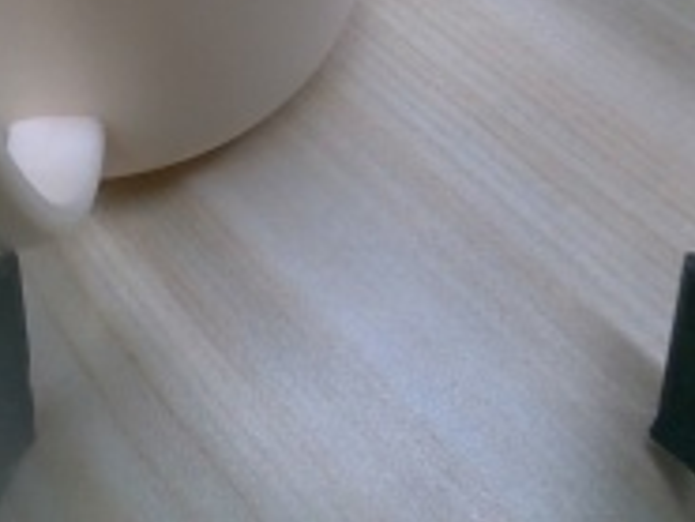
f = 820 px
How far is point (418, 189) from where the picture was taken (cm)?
11.9
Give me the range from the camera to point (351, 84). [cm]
12.8
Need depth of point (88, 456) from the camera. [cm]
9.7
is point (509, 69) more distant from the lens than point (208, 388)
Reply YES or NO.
YES
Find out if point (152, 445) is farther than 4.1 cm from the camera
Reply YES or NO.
YES
